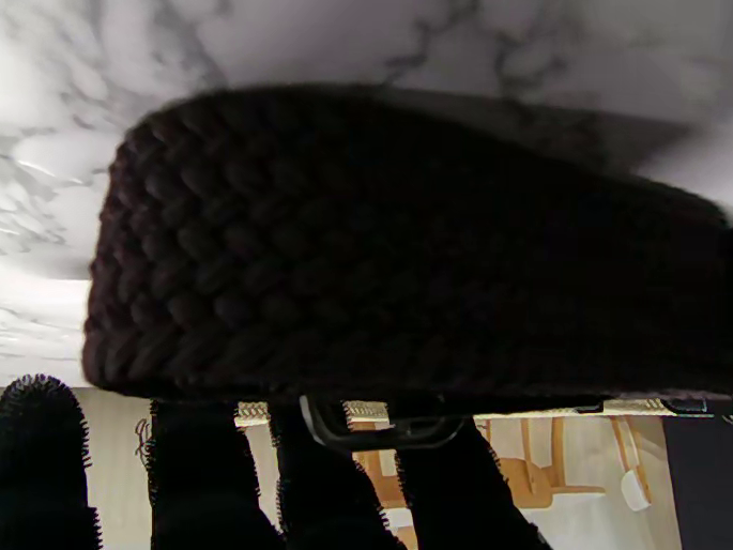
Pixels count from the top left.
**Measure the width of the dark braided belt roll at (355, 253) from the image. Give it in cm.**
3.0 centimetres

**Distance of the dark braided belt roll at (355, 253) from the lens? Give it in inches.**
2.3 inches

